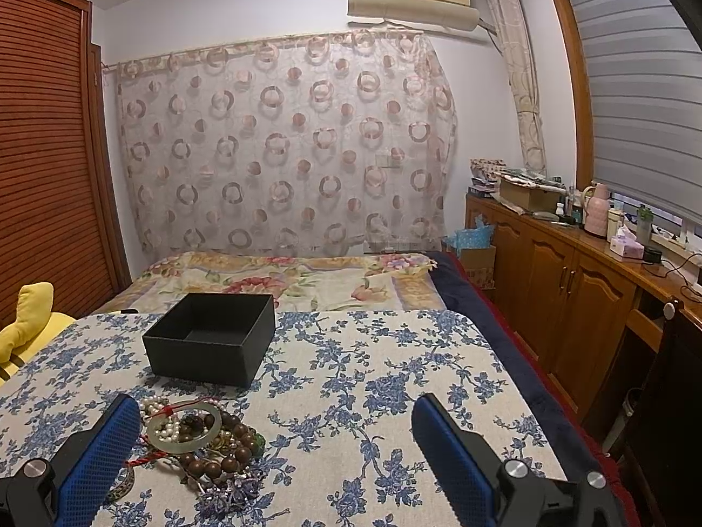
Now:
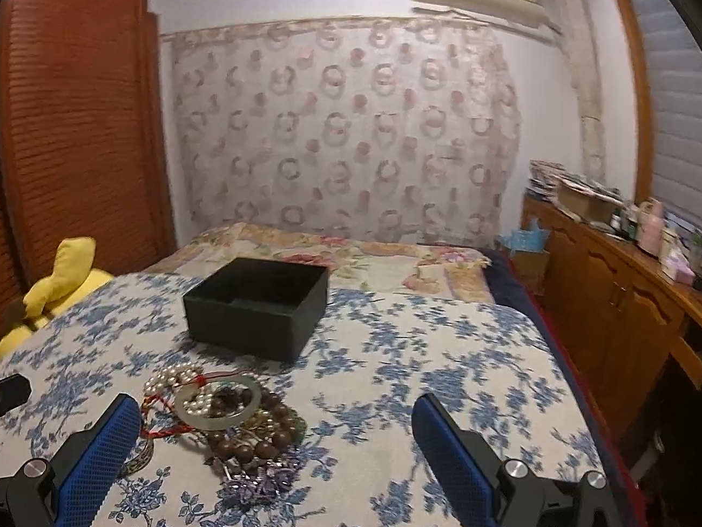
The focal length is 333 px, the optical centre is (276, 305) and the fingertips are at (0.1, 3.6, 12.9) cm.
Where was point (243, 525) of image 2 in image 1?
out of view
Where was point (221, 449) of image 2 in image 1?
[193, 468]
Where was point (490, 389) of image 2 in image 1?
[431, 389]
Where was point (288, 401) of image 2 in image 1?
[246, 421]
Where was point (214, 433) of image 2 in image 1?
[185, 455]
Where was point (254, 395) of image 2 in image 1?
[215, 419]
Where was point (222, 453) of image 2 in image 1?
[194, 471]
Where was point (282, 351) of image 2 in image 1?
[236, 377]
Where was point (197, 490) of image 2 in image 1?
[177, 506]
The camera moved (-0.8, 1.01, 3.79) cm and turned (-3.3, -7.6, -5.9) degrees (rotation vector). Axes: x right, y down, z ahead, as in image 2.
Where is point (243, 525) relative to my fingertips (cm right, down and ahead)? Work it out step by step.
Match in image 1: out of view, so can't triangulate
Estimated depth ≈ 18.2 cm
Right of the camera ≈ -2.1 cm
Down from the camera ≈ 14.2 cm
From the fingertips = (right, down, depth) − fingertips = (-2.1, 14.2, 18.2) − (0.1, 3.6, 12.9) = (-2.2, 10.6, 5.3) cm
Between the fingers? no
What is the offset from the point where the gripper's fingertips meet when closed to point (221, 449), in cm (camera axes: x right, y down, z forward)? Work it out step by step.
Match in image 1: (193, 468)
Lens distortion: too large to triangulate
Estimated depth ≈ 21.9 cm
Right of the camera ≈ -3.9 cm
Down from the camera ≈ 10.2 cm
From the fingertips = (right, down, depth) − fingertips = (-3.9, 10.2, 21.9) − (0.1, 3.6, 12.9) = (-4.0, 6.6, 9.0) cm
Between the fingers? no
